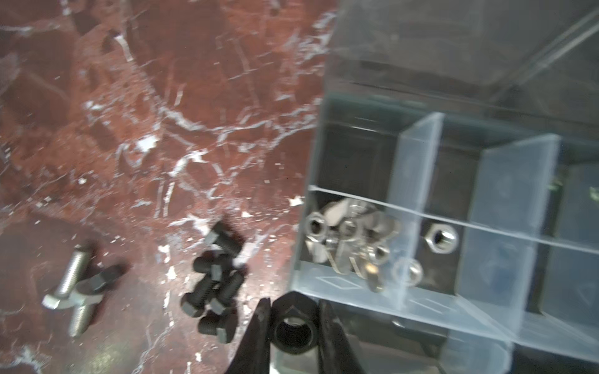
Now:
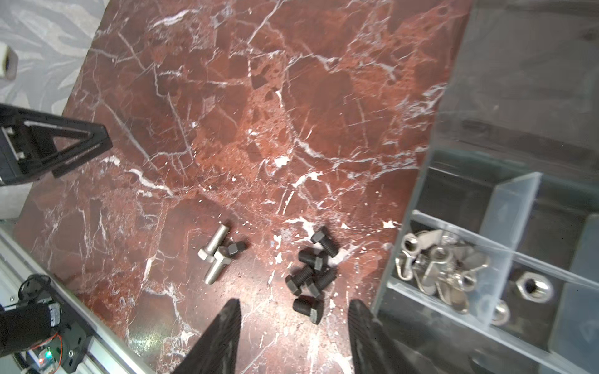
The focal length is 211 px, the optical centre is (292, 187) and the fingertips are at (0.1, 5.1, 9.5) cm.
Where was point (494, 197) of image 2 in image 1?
[399, 147]
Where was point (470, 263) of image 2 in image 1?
[381, 230]
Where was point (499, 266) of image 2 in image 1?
[408, 230]
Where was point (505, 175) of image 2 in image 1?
[407, 120]
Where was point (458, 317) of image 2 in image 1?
[372, 302]
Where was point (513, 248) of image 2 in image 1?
[419, 208]
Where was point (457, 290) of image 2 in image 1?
[371, 265]
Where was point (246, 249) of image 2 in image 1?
[124, 273]
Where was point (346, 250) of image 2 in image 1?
[253, 243]
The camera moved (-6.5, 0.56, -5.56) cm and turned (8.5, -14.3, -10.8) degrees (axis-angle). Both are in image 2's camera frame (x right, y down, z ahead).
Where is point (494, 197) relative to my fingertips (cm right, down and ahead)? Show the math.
In image 1: (399, 147)
Lens distortion: small, but non-square pixels can throw off triangulation
Depth by eye: about 20.9 cm
Right of the camera = (x - centre x) * depth / focal length = (494 - 292) * 20.9 / 211 = 20.0 cm
Down from the camera = (y - centre y) * depth / focal length = (197 - 187) * 20.9 / 211 = 1.0 cm
Offset = (right, down, depth) - fingertips = (20.0, 1.0, 20.9) - (0.1, 5.1, 9.5) = (19.9, -4.1, 11.4) cm
If I closed now, would that point be between the fingertips? no
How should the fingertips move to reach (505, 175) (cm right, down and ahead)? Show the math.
In image 1: (407, 120)
Lens distortion: small, but non-square pixels can throw off triangulation
Depth by eye: about 19.2 cm
Right of the camera = (x - centre x) * depth / focal length = (505 - 292) * 19.2 / 211 = 19.4 cm
Down from the camera = (y - centre y) * depth / focal length = (175 - 187) * 19.2 / 211 = -1.1 cm
Offset = (right, down, depth) - fingertips = (19.4, -1.1, 19.2) - (0.1, 5.1, 9.5) = (19.3, -6.2, 9.7) cm
If I closed now, would that point be between the fingertips? no
